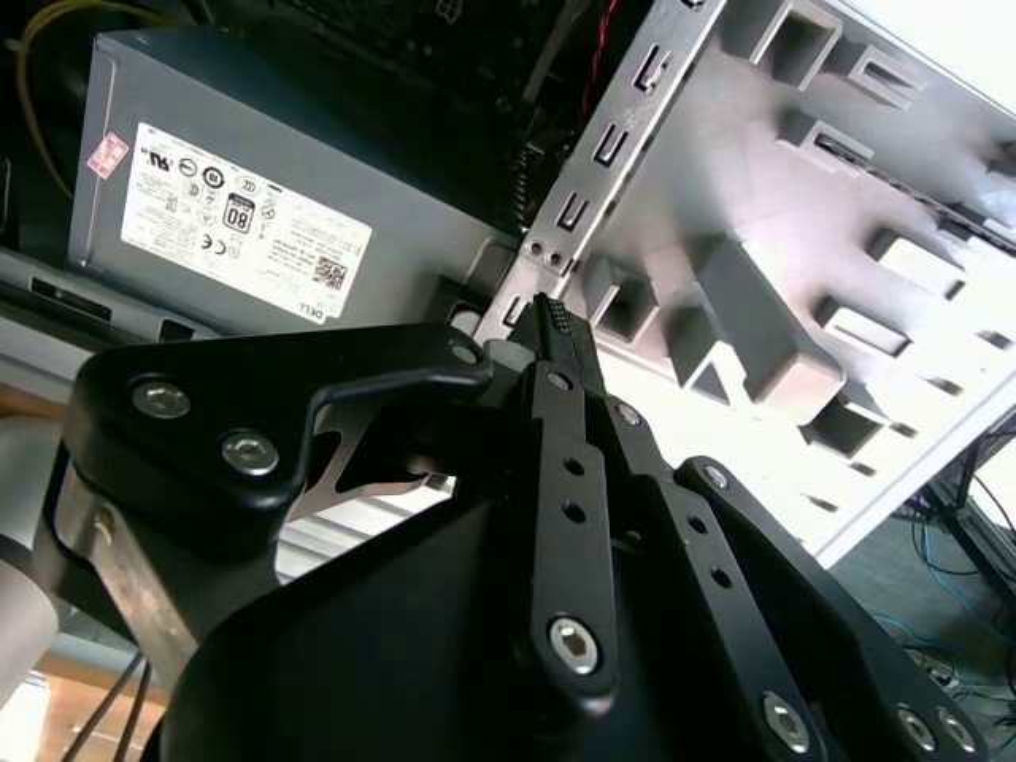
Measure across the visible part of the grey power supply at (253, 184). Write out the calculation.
Actual span ≈ 13.8 cm
Endpoints: (80, 163), (504, 216)
Span in pixels = sqrt((504 - 80)^2 + (216 - 163)^2) = 427 px
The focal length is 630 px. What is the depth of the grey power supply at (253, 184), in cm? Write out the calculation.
Distance from the camera = focal length * actual span / span in pixels = 630 * 13.8 / 427 = 20.4 cm
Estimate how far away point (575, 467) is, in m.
0.10
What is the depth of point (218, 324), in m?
0.23
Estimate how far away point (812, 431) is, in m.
0.40
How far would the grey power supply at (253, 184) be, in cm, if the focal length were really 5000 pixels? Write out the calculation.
Distance from the camera = focal length * actual span / span in pixels = 5000 * 13.8 / 427 = 161.6 cm
